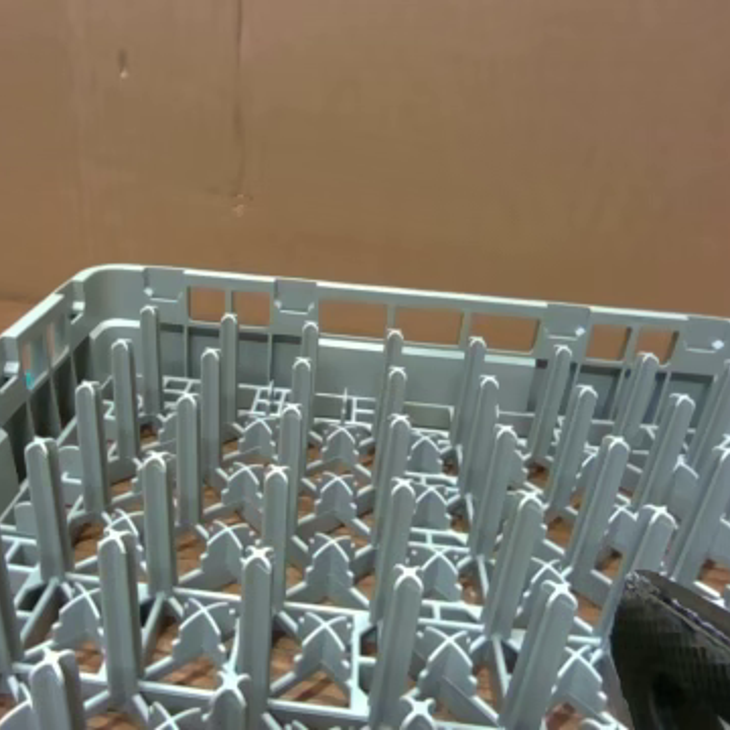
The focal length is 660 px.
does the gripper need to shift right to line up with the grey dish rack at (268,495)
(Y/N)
N
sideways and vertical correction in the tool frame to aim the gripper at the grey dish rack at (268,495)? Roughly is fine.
0.01 m to the left, then 0.09 m down
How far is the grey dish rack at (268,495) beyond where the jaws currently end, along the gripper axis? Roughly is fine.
0.16 m
